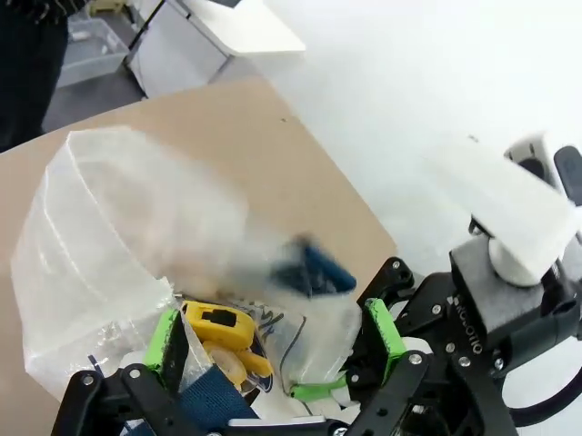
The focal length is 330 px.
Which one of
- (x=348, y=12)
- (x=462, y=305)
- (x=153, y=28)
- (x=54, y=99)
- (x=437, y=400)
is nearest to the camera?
(x=437, y=400)

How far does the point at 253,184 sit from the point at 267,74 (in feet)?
3.262

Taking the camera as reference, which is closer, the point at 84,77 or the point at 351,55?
the point at 351,55

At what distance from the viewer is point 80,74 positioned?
4.525ft

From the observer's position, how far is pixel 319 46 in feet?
4.006

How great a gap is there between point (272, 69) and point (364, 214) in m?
0.885

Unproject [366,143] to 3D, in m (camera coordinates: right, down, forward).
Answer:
(0.311, -0.325, 1.296)

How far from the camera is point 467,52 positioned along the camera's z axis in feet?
3.152

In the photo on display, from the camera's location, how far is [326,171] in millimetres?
804

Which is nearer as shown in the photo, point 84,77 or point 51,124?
point 51,124

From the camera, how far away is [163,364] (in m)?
0.099

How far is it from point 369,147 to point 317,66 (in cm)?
40.3

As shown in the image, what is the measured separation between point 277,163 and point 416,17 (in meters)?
0.868

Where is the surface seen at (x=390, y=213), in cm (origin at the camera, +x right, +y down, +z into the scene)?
(42.2, -4.1, 135.2)

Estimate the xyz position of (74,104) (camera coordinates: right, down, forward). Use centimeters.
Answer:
(-110.6, -60.2, 135.3)

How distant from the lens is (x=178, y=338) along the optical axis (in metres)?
0.124

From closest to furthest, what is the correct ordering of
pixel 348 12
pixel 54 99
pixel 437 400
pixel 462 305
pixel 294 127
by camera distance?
1. pixel 437 400
2. pixel 462 305
3. pixel 294 127
4. pixel 348 12
5. pixel 54 99

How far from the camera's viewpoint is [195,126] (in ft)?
1.791

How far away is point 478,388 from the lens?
7.8 centimetres

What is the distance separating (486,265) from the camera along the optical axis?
0.142m

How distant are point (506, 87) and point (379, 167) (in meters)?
0.611

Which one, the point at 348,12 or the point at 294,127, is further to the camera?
the point at 348,12

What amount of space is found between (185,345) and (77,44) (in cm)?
199.8
